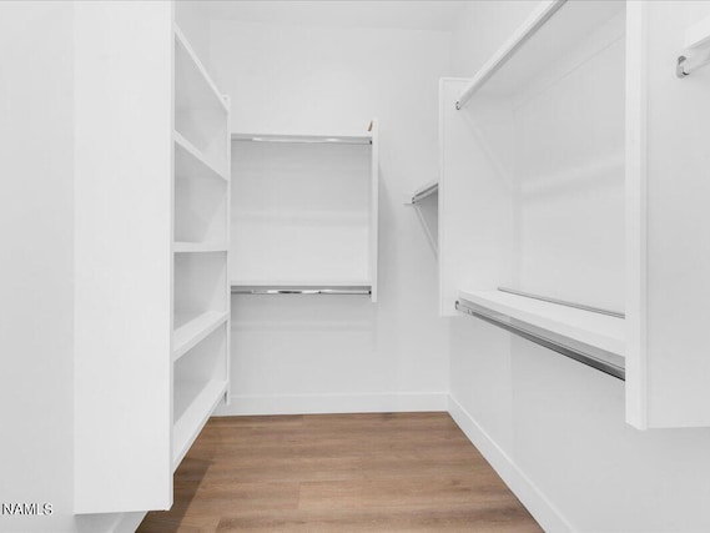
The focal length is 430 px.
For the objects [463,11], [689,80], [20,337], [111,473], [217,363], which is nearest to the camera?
[689,80]

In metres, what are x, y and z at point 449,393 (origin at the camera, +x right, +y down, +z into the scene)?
(0.53, 0.72, 2.44)

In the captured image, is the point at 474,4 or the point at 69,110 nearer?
the point at 69,110

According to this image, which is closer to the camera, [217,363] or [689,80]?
[689,80]

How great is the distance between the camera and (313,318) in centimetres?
242

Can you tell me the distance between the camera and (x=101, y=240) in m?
1.04

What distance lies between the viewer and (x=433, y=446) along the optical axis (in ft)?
6.53

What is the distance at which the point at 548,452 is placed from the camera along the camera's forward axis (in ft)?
4.63

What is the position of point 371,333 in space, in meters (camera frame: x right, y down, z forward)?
(0.09, 0.38, 2.45)

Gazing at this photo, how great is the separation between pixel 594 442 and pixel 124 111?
149cm

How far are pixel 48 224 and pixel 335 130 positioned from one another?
169cm

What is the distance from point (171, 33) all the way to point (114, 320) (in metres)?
0.72

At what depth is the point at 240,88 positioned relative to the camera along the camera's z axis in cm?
237

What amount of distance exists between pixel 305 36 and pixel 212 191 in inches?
44.4

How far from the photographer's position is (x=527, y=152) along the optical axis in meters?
1.54

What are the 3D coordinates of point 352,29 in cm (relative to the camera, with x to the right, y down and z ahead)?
(-1, -132, 241)

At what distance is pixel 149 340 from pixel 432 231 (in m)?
1.55

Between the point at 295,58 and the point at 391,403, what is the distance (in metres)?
2.00

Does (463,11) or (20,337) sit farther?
(463,11)

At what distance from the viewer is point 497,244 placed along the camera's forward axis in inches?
63.1

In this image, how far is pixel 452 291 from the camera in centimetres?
159

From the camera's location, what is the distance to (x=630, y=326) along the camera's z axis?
2.13 ft

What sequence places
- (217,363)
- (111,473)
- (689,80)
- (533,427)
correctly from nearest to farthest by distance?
1. (689,80)
2. (111,473)
3. (533,427)
4. (217,363)
